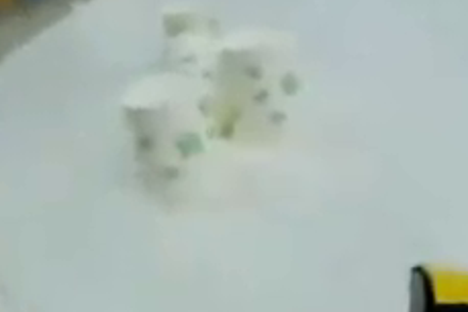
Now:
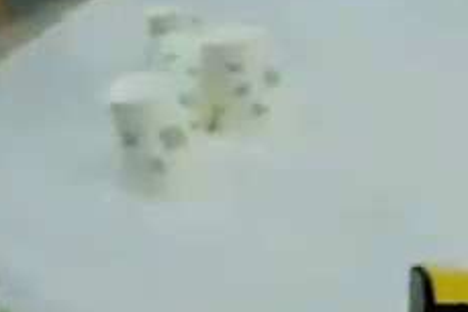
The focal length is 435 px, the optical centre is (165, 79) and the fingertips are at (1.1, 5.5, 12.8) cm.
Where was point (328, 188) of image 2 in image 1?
[346, 200]
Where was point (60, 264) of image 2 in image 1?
[70, 273]
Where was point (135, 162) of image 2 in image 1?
[149, 168]
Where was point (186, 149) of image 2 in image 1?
[202, 156]
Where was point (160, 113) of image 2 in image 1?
[176, 119]
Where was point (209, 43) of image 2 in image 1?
[229, 48]
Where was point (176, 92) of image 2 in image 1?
[194, 98]
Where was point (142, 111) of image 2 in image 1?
[157, 116]
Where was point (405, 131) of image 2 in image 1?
[424, 142]
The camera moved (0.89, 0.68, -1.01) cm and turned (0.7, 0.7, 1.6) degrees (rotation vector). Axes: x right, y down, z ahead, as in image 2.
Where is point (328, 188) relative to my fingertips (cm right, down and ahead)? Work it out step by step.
Match in image 1: (346, 200)
Lens distortion: too large to triangulate
Estimated depth ≈ 26.3 cm
Right of the camera ≈ 10.6 cm
Down from the camera ≈ 7.1 cm
From the fingertips = (right, down, depth) − fingertips = (10.6, 7.1, 26.3) − (1.1, 5.5, 12.8) = (9.5, 1.6, 13.5) cm
Would closing now pinch that exact spot? no
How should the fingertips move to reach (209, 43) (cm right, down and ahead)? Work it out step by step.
Match in image 1: (229, 48)
Lens distortion: small
With the camera's turn undone = (229, 48) rotated by (-0.7, -0.7, -1.6) degrees = (223, 52)
Shift in x = 223 − 209 = 14 px
Pixels from centre = 223 − 165 = 58 px
Depth = (focal length × move right − pixels from centre × move ahead) ÷ shift = (435 × 0.89 − 58 × (-1.01)) ÷ 14 = (387.15 − (-58.58)) ÷ 14 = 445.73 ÷ 14 = 31.8 cm
Right of the camera = (x − centre x) × depth ÷ focal length = (209 − 165) × 31.8 ÷ 435 = 3.2 cm
Down from the camera = (y − centre y) × depth ÷ focal length = (43 − 79) × 31.8 ÷ 435 = -2.6 cm
From the fingertips = (right, down, depth) − fingertips = (3.2, -2.6, 31.8) − (1.1, 5.5, 12.8) = (2.1, -8.1, 19.0) cm
Would closing now pinch that exact spot? no
